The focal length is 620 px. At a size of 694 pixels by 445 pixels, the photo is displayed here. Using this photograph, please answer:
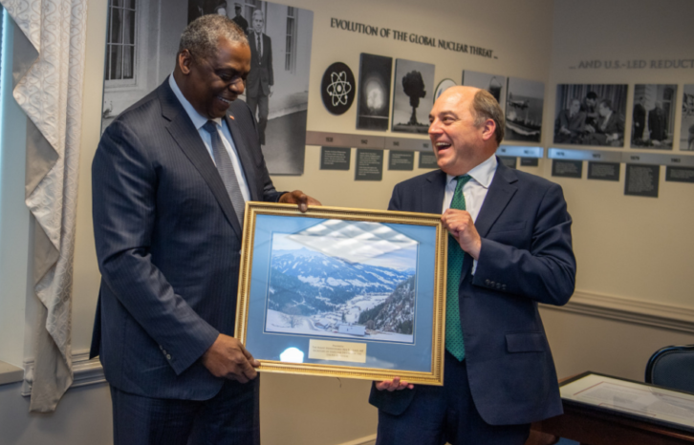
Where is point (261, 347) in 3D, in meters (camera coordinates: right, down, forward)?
(-0.30, 0.44, 2.22)

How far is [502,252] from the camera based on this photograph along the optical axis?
215 cm

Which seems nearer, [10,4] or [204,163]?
[204,163]

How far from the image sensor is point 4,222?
292cm

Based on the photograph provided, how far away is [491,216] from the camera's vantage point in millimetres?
2283

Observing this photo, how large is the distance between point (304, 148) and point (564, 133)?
9.24 feet

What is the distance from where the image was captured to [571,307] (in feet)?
18.5

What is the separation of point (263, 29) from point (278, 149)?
2.30 ft

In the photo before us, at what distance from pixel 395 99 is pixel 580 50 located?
2177 mm

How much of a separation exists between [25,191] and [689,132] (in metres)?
4.83

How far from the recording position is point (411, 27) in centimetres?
449

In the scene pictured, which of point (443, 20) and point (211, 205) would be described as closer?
point (211, 205)

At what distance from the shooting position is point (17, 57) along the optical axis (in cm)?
267

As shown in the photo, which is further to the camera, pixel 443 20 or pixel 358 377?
pixel 443 20

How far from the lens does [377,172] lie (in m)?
4.40

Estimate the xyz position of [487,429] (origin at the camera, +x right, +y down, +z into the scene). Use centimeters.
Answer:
(50, 74, 222)

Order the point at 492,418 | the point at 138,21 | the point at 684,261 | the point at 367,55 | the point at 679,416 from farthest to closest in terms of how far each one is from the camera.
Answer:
the point at 684,261 → the point at 367,55 → the point at 138,21 → the point at 679,416 → the point at 492,418

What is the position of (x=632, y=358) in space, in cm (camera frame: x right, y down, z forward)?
(243, 116, 529)

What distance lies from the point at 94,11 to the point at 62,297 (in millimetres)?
1354

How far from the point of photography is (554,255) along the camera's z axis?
2.24m

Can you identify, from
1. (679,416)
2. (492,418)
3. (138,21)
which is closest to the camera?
(492,418)

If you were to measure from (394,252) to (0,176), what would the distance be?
1916 millimetres

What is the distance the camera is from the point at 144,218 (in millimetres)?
2077
